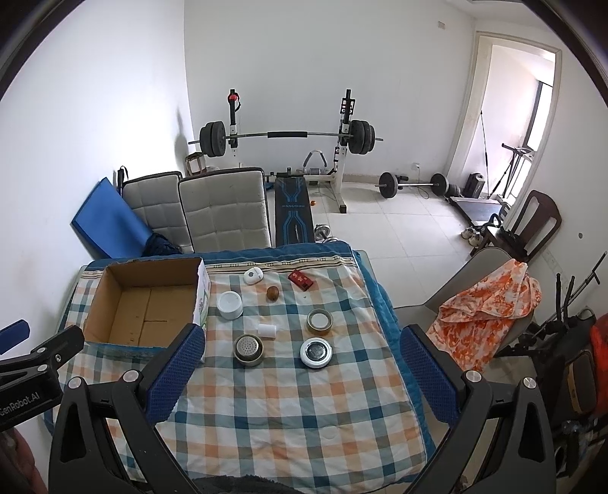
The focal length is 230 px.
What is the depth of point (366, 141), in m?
1.726
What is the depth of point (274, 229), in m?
1.758
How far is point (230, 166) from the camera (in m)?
2.043
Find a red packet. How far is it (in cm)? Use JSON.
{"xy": [300, 280], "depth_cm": 64.6}
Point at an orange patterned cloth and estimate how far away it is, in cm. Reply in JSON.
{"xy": [490, 315], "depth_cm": 60.9}
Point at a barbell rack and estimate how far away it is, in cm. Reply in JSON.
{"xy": [288, 134], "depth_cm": 174.2}
